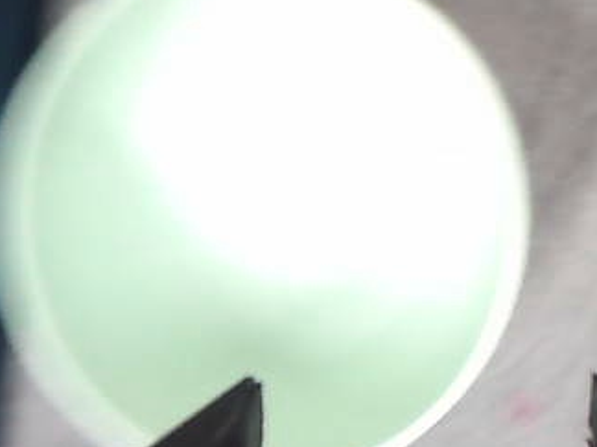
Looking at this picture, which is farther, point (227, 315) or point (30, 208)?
point (227, 315)

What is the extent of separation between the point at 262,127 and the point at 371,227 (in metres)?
0.047

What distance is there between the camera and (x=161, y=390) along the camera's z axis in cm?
24.6

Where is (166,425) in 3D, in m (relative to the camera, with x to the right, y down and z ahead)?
(-0.035, 0.055, 0.237)

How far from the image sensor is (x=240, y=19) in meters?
0.244

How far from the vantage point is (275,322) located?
0.267 metres

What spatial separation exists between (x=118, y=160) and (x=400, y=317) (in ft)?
0.317

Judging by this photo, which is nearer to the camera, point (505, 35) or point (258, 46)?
point (505, 35)

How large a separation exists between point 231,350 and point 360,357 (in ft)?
0.143

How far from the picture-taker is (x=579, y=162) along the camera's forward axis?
23.9cm

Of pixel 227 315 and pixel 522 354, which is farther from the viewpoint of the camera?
pixel 227 315

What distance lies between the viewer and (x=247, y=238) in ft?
0.897

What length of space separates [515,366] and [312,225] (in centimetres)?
7.7

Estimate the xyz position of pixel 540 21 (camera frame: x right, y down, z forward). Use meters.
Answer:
(0.071, -0.060, 0.238)

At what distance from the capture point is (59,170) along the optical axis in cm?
24.5

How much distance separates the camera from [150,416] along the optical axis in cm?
23.8

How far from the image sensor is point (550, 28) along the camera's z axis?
0.237 m

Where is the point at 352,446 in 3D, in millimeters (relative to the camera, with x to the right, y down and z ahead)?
(14, 58, 218)

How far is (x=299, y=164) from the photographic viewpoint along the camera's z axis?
26.5cm

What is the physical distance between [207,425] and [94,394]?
0.135 meters
